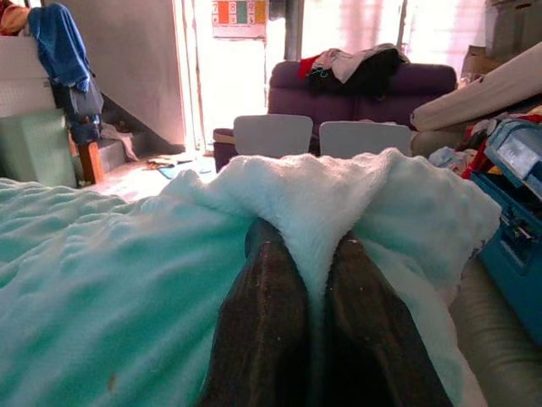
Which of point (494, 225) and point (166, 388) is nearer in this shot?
point (166, 388)

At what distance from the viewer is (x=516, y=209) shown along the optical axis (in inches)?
27.07

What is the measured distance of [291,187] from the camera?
92 mm

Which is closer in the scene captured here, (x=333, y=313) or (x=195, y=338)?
(x=333, y=313)

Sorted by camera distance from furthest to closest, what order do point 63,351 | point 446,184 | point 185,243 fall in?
point 446,184
point 185,243
point 63,351

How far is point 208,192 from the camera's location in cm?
11.3

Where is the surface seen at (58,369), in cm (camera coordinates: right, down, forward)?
(-5.0, 3.9, 8.1)

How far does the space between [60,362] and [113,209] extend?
0.367ft

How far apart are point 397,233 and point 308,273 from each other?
0.061 meters

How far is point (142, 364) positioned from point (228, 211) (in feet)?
0.155

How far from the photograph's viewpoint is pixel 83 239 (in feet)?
0.431

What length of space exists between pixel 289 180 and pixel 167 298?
0.046m

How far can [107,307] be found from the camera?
3.63 inches

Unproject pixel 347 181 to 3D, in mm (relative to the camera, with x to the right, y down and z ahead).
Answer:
(24, -6, 107)

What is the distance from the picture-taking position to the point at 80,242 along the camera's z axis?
0.127m

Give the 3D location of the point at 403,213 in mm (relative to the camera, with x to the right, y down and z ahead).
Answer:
(47, 4, 123)

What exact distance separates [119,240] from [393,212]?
93 millimetres

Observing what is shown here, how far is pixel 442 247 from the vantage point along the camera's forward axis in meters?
0.128

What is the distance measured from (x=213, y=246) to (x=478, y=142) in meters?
1.250

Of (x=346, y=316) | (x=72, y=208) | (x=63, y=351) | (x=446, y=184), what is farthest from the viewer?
(x=72, y=208)

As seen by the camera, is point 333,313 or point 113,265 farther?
point 113,265

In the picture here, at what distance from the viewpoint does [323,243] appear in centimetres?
7.5

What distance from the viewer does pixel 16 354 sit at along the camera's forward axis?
0.087 meters
